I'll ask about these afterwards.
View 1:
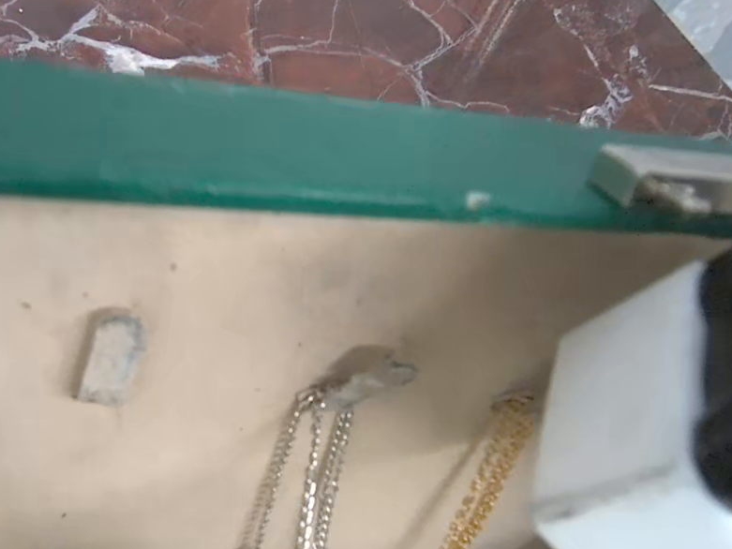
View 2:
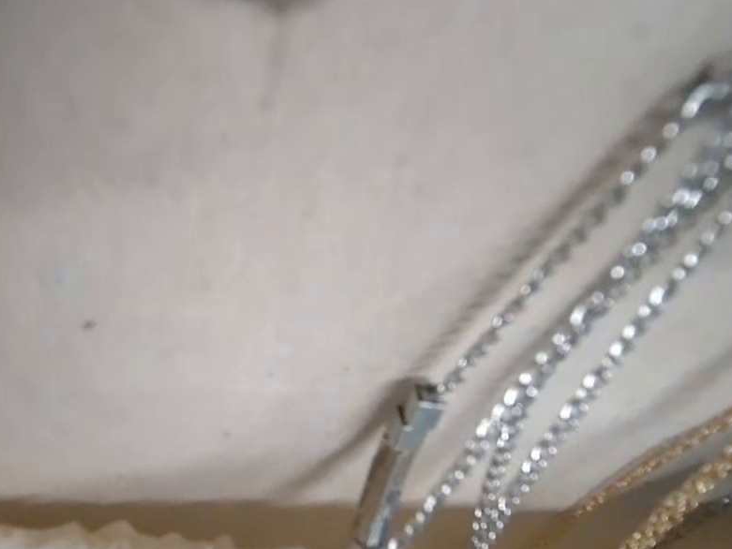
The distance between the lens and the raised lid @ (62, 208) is 48 millimeters.
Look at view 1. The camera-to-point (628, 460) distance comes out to 64 millimeters.
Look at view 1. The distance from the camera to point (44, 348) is 93 millimeters.
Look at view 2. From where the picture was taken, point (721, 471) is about 116 millimeters away.
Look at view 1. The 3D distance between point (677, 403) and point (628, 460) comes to 7 millimeters.
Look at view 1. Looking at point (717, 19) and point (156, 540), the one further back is point (717, 19).
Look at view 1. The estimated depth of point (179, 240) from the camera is 90 millimeters.
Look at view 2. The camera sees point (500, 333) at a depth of 73 millimeters.
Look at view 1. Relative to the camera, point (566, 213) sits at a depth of 80 millimeters.
